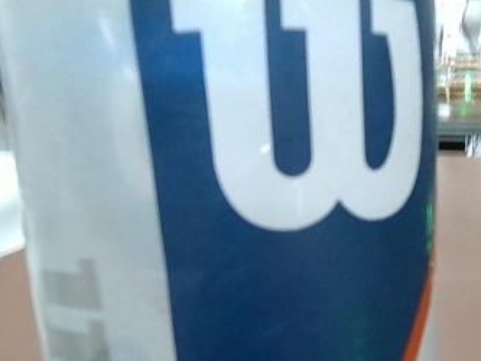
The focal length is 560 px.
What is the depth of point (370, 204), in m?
0.076
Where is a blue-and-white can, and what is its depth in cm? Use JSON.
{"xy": [275, 273], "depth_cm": 7.3}
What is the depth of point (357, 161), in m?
0.074
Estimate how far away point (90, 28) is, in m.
0.068
